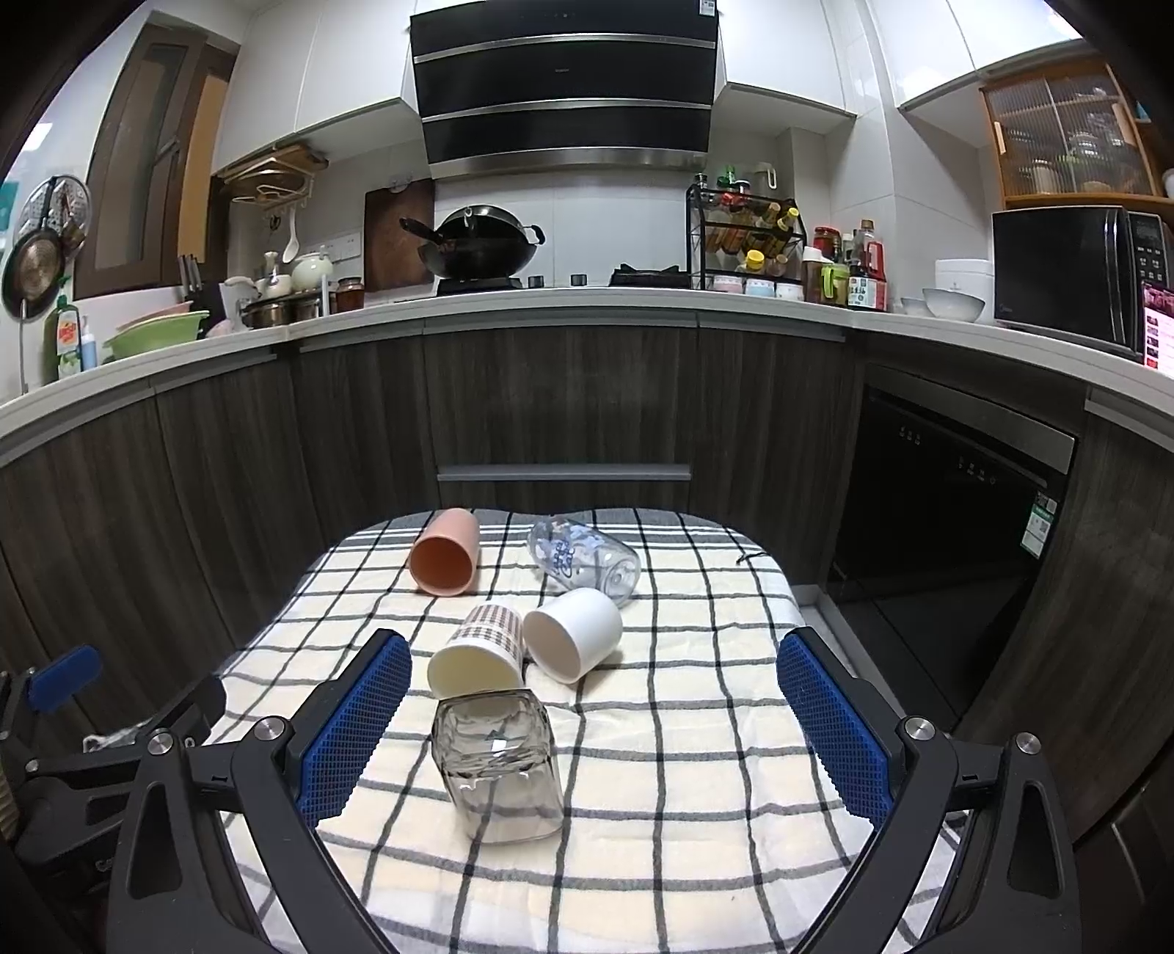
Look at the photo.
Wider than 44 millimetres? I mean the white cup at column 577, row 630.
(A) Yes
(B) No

A

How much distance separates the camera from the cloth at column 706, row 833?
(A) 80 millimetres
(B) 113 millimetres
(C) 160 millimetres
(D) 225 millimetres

D

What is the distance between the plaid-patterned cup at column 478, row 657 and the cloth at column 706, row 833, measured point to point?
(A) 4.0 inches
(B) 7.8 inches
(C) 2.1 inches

B

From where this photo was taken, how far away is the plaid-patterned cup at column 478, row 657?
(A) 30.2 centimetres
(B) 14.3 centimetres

A

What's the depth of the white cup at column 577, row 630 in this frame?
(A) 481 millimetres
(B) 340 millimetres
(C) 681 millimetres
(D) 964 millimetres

B

